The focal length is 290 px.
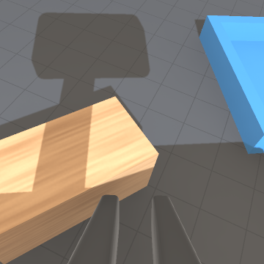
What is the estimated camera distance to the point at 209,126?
141mm

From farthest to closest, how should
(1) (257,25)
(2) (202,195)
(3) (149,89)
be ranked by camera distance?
1. (1) (257,25)
2. (3) (149,89)
3. (2) (202,195)

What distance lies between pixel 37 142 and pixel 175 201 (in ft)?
0.193

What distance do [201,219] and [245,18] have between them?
5.01 inches

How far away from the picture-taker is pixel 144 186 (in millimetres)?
117

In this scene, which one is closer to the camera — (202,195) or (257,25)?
(202,195)

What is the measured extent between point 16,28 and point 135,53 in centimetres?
7.1

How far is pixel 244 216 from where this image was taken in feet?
0.380

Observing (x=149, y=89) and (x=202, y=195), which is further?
(x=149, y=89)

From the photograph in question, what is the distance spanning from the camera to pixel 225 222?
0.113 m

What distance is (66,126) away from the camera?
0.329 feet

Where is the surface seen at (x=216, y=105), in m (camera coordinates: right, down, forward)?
(0.045, -0.014, 0.151)

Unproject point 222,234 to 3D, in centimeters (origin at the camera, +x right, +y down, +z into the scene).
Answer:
(3.5, 4.0, 11.1)

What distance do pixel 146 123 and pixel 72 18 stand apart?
0.298ft

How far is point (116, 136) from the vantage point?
0.329ft

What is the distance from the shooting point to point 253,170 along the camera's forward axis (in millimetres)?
129

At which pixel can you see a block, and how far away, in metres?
[52, 177], 0.089 metres

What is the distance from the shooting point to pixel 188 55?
172 mm
